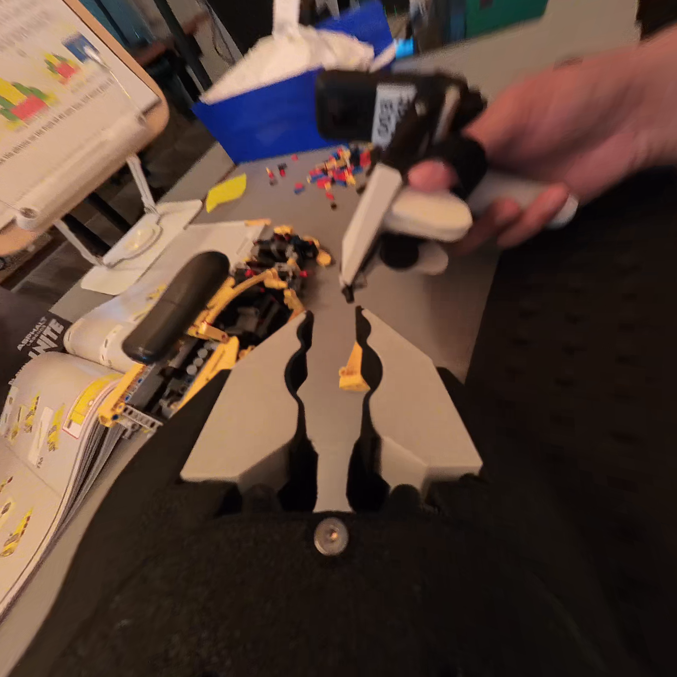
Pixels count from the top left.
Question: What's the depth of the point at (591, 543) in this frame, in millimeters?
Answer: 121 millimeters from the camera.

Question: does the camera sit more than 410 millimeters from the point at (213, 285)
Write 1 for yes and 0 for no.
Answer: 0

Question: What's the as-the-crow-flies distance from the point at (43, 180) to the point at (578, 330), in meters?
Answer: They're about 0.553 meters apart.

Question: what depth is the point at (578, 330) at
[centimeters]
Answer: Around 16.8 centimeters.

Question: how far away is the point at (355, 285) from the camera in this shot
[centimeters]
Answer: Maybe 16.0 centimeters.

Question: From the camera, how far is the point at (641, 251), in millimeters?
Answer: That's 179 millimeters.

